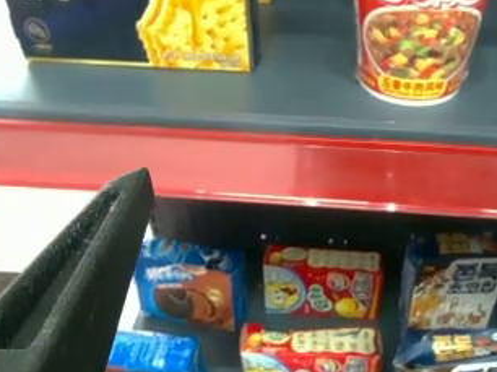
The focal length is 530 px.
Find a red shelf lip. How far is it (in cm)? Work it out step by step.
Position in the image: (216, 164)
Edge pixels: (369, 209), (373, 141)
Span in pixels = √((373 − 369)² + (209 − 141)²) = 68 px
Actual span ≈ 3.9 cm
Depth = focal length × actual span ÷ span in pixels = 530 × 3.9 ÷ 68 = 30.4 cm
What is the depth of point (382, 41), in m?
0.301
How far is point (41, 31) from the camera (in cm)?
34.2
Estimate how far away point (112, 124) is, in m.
0.313
